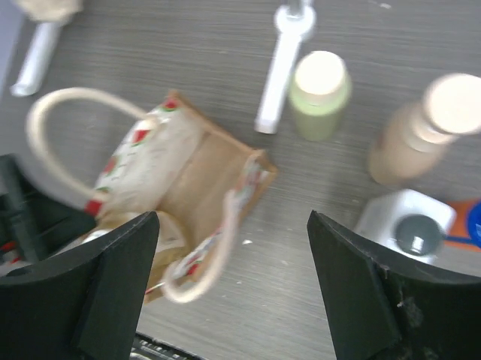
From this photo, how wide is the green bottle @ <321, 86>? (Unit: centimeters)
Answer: 6.8 centimeters
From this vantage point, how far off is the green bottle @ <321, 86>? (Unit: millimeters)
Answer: 300 millimeters
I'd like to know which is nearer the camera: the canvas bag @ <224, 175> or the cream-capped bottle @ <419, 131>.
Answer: the cream-capped bottle
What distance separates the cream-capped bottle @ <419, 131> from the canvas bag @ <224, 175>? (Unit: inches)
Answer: 11.2 inches
